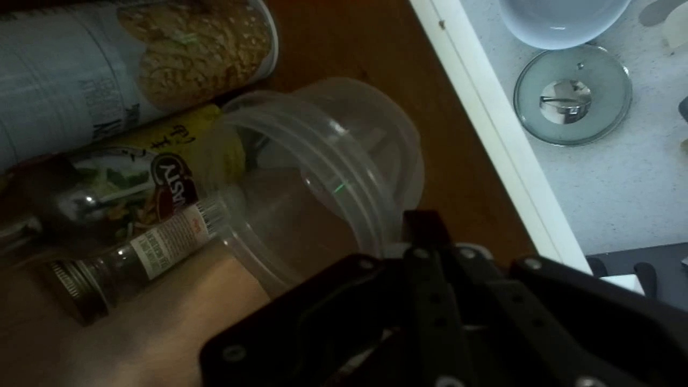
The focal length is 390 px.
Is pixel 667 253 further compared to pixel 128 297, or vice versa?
pixel 667 253

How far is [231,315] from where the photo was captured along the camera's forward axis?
14.54 inches

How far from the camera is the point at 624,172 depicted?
2.168 ft

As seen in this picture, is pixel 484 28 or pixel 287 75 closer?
pixel 287 75

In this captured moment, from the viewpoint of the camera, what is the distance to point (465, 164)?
0.201 m

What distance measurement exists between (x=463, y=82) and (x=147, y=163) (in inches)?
6.61

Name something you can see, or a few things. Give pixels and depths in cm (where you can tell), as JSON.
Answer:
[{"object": "container", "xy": [323, 187]}, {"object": "glass bottle", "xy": [145, 248]}, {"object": "yellow packet", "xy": [161, 156], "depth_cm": 21.5}, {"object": "large can", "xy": [134, 58], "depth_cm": 17.0}]

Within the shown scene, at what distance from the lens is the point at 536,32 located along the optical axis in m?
0.594

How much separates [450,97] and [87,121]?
16.0 centimetres

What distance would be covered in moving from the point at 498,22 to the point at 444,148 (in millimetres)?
567

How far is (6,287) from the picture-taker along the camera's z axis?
27.2 cm

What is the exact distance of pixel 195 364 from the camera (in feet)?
0.262

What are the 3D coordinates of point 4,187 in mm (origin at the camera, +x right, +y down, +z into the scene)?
(-159, -4, 183)

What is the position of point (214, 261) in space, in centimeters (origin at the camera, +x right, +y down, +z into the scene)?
(-12.3, 6.2, 36.6)

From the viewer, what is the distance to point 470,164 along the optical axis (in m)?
0.199

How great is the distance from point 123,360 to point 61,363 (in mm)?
40

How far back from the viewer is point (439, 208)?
8.78 inches

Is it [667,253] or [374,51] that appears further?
[667,253]
